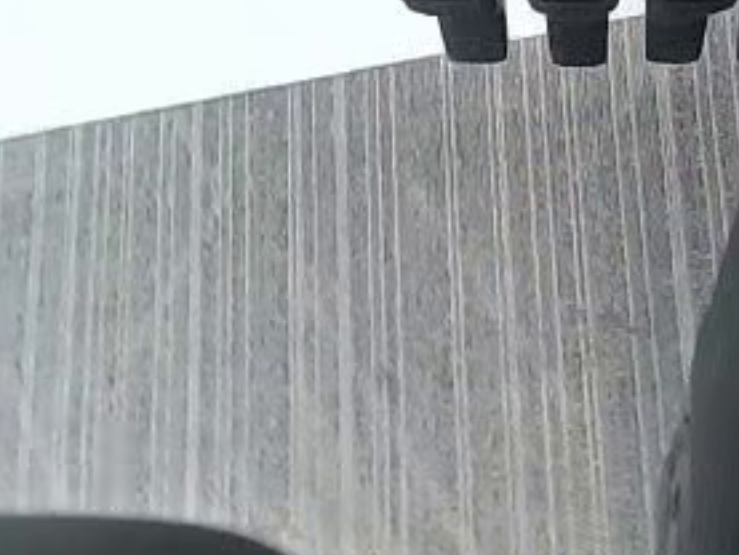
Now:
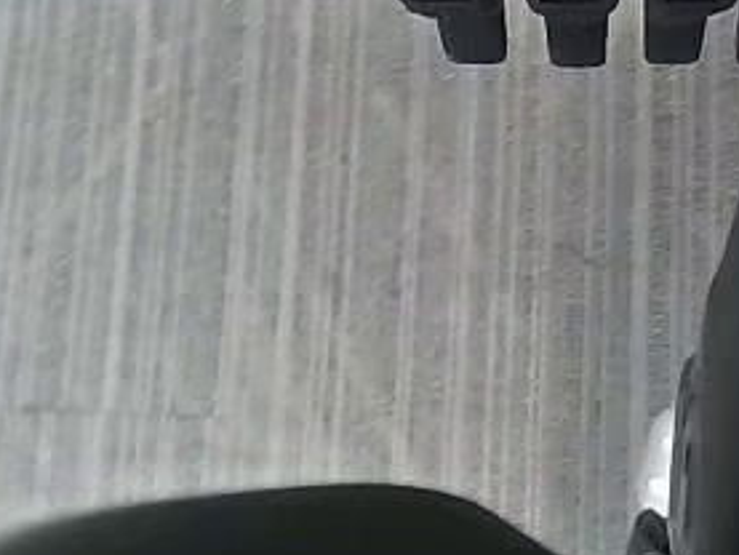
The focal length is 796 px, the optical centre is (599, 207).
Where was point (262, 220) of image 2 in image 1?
[317, 325]
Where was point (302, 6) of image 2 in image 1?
[336, 114]
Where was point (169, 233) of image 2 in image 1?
[233, 348]
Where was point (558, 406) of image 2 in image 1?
[622, 486]
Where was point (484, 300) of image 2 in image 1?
[535, 382]
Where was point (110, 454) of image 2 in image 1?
out of view
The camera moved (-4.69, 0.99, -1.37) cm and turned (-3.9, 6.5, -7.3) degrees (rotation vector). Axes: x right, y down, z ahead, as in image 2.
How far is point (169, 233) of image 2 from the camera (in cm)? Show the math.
In image 1: (233, 348)
Lens distortion: small
Without the rotation = (233, 348) rotated by (3.9, -6.5, 7.3) degrees = (108, 244)
Disparity in x = 108 - 169 = -61 px
Pixels from centre = 108 - 599 = -491 px
Depth = (focal length * move right - pixels from centre * move ahead) / disparity = (796 * (-4.69) - (-491) * (-1.37)) / (-61) = (-3733.24 - 672.67) / (-61) = -4405.91 / (-61) = 72.2 cm
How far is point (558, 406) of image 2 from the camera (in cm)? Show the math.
In image 1: (622, 486)
Lens distortion: small
Without the rotation = (622, 486) rotated by (3.9, -6.5, 7.3) degrees = (500, 423)
Disparity in x = 500 - 558 = -58 px
Pixels from centre = 500 - 599 = -99 px
Depth = (focal length * move right - pixels from centre * move ahead) / disparity = (796 * (-4.69) - (-99) * (-1.37)) / (-58) = (-3733.24 - 135.63) / (-58) = -3868.87 / (-58) = 66.7 cm
